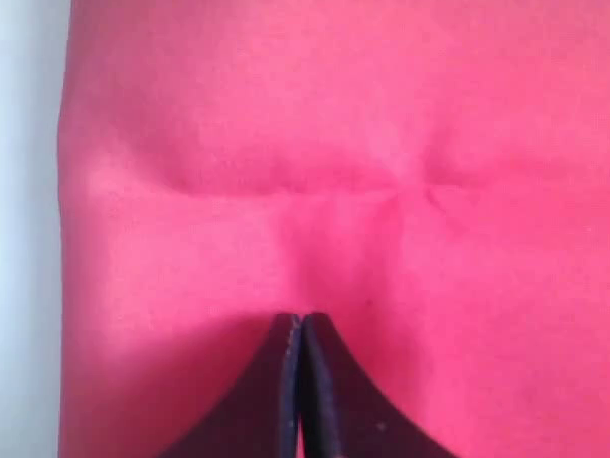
Input: Is the point at <235, 96> in front of the point at <360, 418>, as seen from the camera?
Output: No
Input: Is the point at <132, 125> in front of the point at <64, 31>, as seen from the camera?
Output: Yes
Input: Where along the depth axis is the point at <483, 209>, counting from the camera? Use a full sentence.
Output: Looking through the camera, the point at <483, 209> is about 0.126 m away.
Input: What depth does the camera see the red cloth at <281, 114> at? Use a full sentence.
Output: The range from the camera to the red cloth at <281, 114> is 0.112 m.
Input: what depth is the point at <16, 185> at
Use a full sentence.
Output: The distance between the lens and the point at <16, 185> is 0.127 m.
Input: Depth reading at the point at <352, 120>? Use a full sentence.
Output: In this image, the depth of the point at <352, 120> is roughly 0.117 m.
